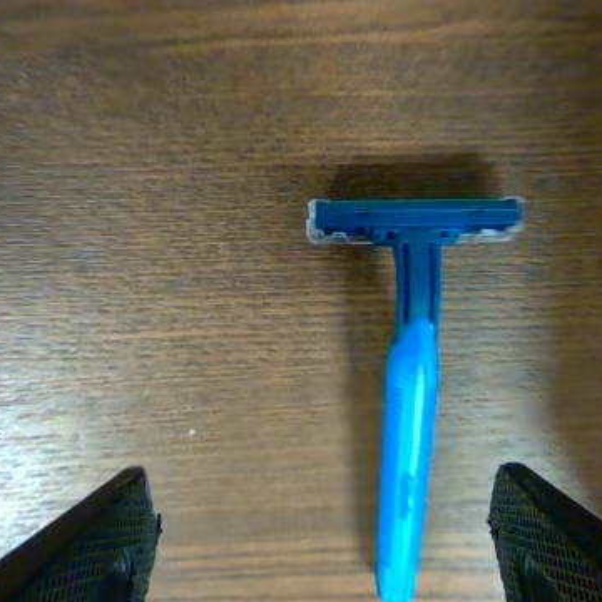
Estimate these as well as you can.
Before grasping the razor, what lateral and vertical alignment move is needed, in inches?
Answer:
Right by 0.7 inches, up by 0.1 inches.
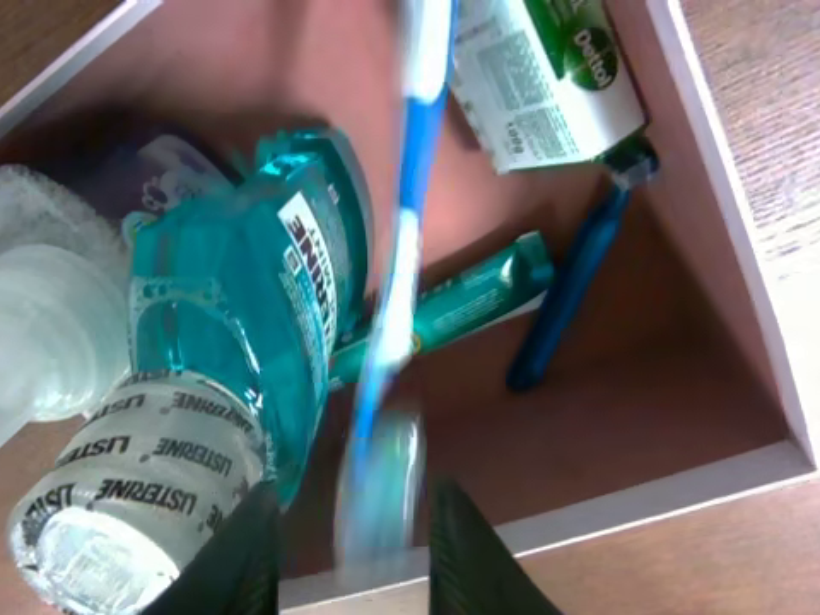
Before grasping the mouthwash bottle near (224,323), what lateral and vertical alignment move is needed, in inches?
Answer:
Left by 0.9 inches, up by 0.9 inches.
